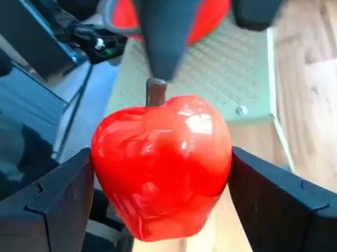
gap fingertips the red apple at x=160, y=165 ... 2.5 cm.
